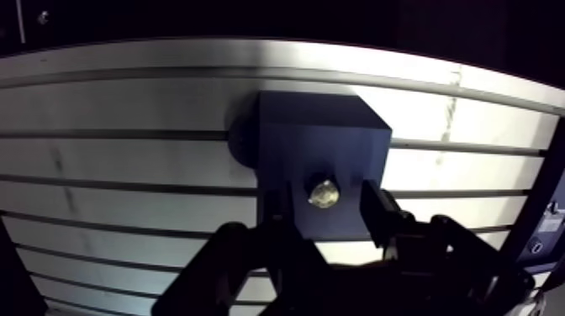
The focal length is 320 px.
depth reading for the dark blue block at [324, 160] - 0.176m
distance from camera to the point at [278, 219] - 0.133m
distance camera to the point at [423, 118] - 0.241m
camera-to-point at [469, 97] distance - 0.237m
